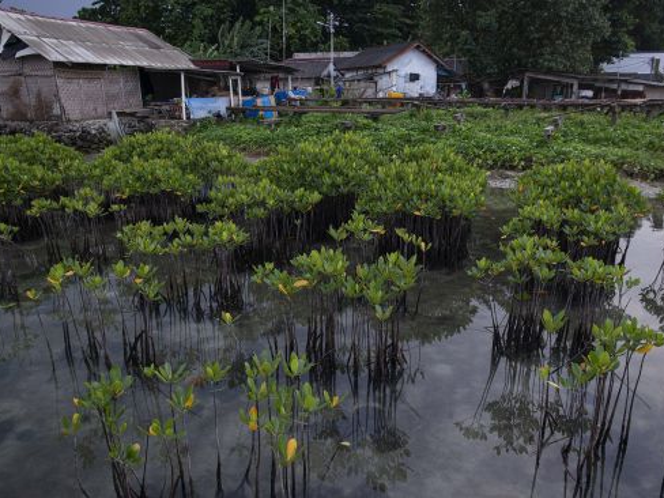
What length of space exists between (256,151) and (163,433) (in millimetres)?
16078

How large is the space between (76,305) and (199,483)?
4.05 m

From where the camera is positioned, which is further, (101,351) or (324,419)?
(101,351)

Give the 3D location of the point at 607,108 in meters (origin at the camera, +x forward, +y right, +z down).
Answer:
(21.50, 10.77, -5.50)

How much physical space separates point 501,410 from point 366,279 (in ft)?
5.71

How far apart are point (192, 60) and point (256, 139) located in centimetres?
1122

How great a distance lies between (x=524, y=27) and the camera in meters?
32.3

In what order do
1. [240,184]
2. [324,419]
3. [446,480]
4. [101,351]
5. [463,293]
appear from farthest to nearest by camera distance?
[240,184]
[463,293]
[101,351]
[324,419]
[446,480]

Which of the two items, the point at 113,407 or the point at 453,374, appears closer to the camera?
the point at 113,407

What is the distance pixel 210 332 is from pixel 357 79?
34.6 metres

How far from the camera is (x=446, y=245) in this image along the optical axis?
27.3ft

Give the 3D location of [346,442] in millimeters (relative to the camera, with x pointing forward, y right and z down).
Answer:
(4522, 117, 1566)

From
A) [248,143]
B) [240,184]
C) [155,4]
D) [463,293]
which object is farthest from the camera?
[155,4]

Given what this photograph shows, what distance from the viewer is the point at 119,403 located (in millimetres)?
5135

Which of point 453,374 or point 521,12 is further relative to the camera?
point 521,12

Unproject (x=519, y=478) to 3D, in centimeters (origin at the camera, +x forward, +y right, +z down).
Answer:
(409, 138, 169)

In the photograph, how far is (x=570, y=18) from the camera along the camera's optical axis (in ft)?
97.8

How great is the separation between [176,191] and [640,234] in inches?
332

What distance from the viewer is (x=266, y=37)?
43191 mm

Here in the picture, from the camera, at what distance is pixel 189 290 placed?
308 inches

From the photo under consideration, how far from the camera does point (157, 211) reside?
33.8 feet

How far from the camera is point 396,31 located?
49317 millimetres

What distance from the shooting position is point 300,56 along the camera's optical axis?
41.7m
